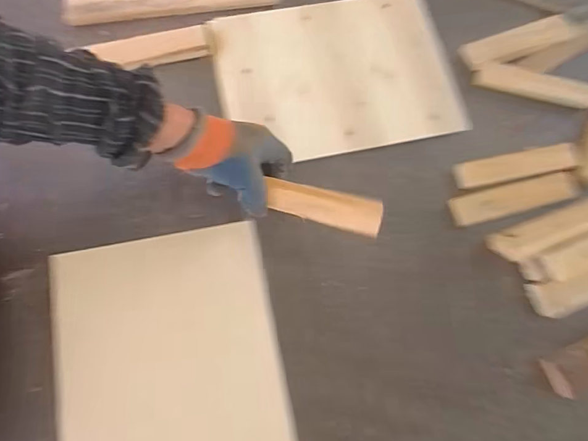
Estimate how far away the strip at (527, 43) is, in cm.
61.3
